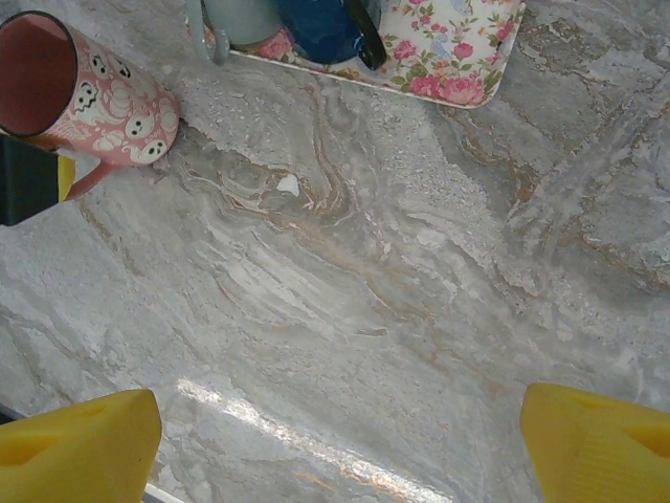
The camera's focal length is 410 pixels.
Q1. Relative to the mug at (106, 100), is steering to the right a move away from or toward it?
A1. Away from.

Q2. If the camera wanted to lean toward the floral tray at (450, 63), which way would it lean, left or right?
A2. Right.

